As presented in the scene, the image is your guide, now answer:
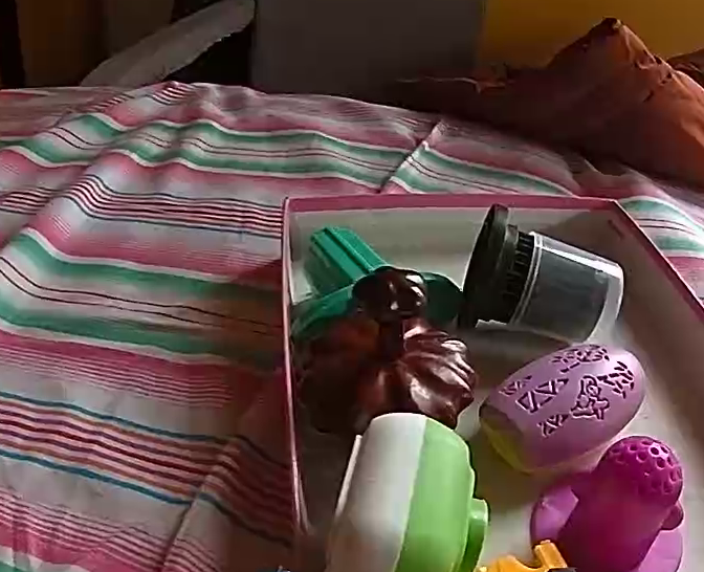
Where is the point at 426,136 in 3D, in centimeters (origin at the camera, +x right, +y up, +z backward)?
(5.3, 11.1, -46.3)

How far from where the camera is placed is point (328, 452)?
22.9 cm

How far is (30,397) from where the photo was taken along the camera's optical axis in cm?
26.2

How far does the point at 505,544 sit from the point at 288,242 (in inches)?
6.76

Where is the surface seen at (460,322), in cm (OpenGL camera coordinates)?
(4.7, -1.5, -27.5)

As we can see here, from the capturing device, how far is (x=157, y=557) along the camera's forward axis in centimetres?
19.7

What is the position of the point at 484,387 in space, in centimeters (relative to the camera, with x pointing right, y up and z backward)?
(5.5, -4.2, -26.1)

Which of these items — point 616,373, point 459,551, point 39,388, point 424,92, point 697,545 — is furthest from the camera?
point 424,92

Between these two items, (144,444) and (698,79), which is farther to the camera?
(698,79)

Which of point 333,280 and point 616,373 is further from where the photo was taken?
point 333,280

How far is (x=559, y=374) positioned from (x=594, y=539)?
0.212 feet

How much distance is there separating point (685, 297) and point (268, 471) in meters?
0.209

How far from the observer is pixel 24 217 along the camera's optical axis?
38.8 cm

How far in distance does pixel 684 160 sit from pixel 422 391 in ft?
1.139

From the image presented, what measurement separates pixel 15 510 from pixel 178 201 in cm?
23.1

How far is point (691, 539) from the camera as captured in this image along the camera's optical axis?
7.85 inches

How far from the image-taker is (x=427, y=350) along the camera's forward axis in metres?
0.227

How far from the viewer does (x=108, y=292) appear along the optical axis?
1.059 feet

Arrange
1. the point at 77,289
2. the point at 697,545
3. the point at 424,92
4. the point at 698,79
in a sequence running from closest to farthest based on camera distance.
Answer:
1. the point at 697,545
2. the point at 77,289
3. the point at 424,92
4. the point at 698,79

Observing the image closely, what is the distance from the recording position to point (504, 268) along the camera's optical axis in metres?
0.260

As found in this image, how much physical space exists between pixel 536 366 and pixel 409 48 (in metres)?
0.864

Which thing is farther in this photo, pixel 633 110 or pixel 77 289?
pixel 633 110

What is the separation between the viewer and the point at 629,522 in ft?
0.585
